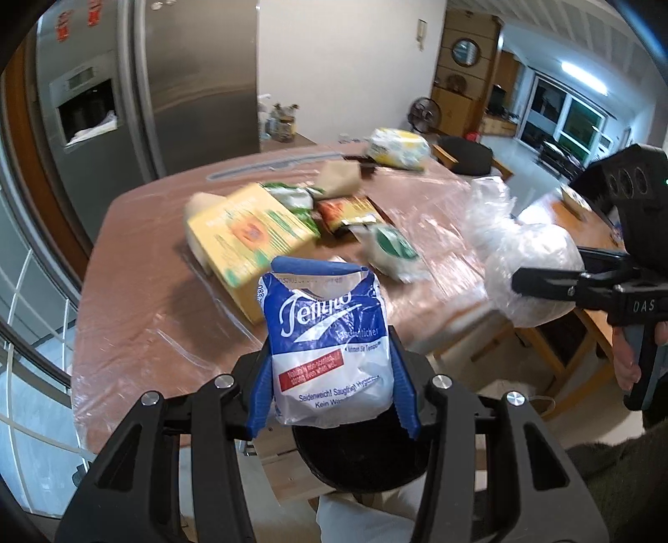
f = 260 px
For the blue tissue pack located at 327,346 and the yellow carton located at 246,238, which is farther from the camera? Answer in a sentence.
I think the yellow carton.
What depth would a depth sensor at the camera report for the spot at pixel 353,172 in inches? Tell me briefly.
Roughly 13.0 inches.
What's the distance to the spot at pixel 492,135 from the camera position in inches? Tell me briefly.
Maybe 142.2 inches.
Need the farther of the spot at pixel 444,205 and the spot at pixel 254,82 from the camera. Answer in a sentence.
The spot at pixel 254,82 is further.
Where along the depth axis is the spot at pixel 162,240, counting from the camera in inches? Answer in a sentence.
I'd say 11.1 inches.
